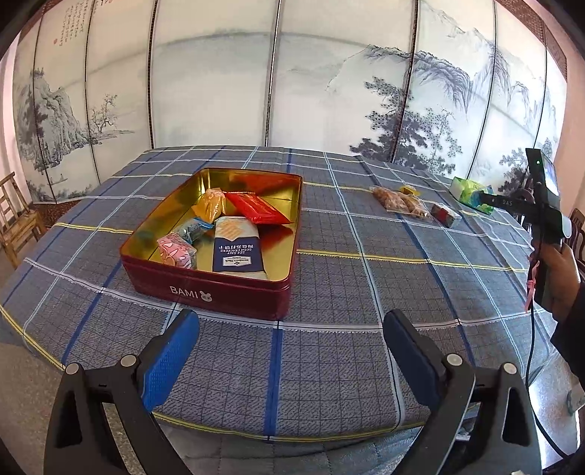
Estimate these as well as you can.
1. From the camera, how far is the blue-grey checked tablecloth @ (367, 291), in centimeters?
About 24.6 cm
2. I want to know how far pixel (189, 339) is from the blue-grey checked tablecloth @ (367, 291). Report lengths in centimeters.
About 20.5 cm
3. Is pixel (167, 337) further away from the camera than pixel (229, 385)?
No
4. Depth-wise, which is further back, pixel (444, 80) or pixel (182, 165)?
Pixel (444, 80)
